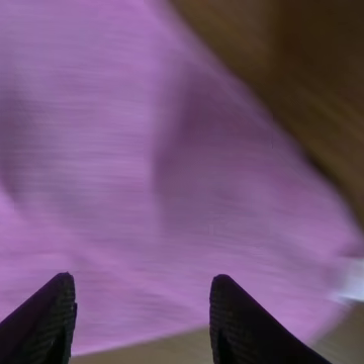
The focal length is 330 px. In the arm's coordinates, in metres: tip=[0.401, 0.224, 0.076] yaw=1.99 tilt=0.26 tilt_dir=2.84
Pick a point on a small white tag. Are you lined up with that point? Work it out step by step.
Small white tag: pixel (361, 281)
Where the gripper would land: (113, 211)
Error right in the image: about 0.163 m
Error up in the image: about -0.059 m
Image right, in the arm's axes = (cos(yaw), sin(yaw)) = (cos(1.99), sin(1.99)) = (-0.407, 0.913)
Image up, in the arm's axes = (-sin(yaw), cos(yaw)) = (-0.913, -0.407)
Move = error right * image right + error up * image up = 0.163 * (-0.407, 0.913) + (-0.059) * (-0.913, -0.407) = (-0.012, 0.173) m
Goal = tip + move = (0.401, 0.224) + (-0.012, 0.173) = (0.389, 0.397) m
Length of the move = sqrt((-0.012)^2 + 0.173^2) = 0.173 m
Lined up (within 0.02 m)? 0.173 >= 0.02, so no
